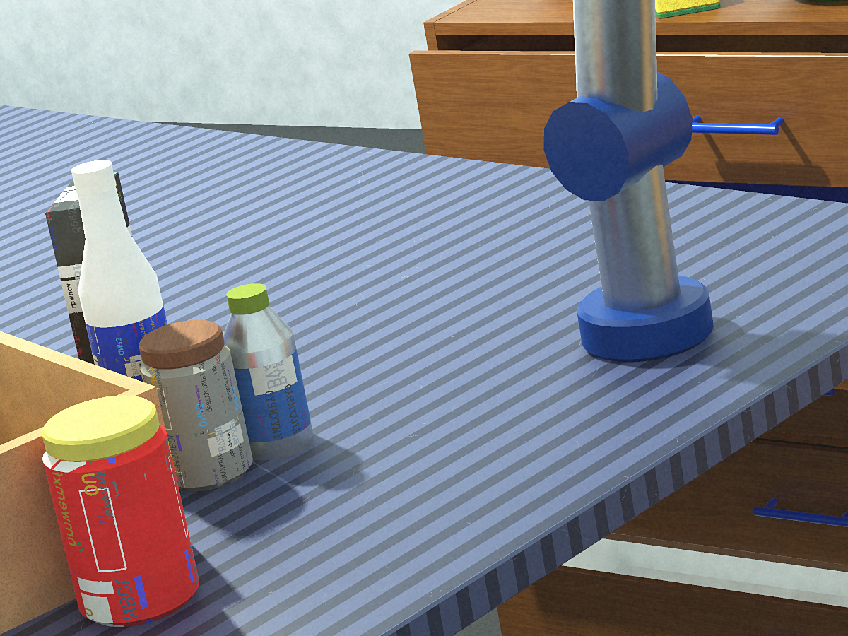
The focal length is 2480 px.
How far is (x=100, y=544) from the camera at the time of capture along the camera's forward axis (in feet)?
5.273

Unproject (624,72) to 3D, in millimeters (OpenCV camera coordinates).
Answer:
(149, -183, 1849)

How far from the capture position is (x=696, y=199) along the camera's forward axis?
225.9 centimetres

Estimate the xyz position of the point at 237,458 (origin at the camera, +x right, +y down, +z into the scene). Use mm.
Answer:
(-137, 103, 1821)

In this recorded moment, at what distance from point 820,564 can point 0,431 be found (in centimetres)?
136.4

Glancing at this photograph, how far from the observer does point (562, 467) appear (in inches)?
69.08

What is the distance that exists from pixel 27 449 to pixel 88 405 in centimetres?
5.0

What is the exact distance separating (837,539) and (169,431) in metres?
1.329

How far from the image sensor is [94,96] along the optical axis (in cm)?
623.4

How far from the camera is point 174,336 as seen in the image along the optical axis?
1808mm

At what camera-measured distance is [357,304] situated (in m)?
2.148

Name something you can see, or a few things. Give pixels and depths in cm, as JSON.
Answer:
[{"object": "bottle", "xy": [267, 375], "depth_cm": 183.3}]

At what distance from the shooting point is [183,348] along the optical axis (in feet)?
5.848

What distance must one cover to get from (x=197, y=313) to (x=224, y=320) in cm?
4.0

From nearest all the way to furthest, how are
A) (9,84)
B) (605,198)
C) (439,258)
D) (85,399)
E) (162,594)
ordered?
(162,594) → (85,399) → (605,198) → (439,258) → (9,84)

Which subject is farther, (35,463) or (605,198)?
(605,198)

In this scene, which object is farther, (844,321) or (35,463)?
(844,321)

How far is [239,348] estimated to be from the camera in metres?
1.830
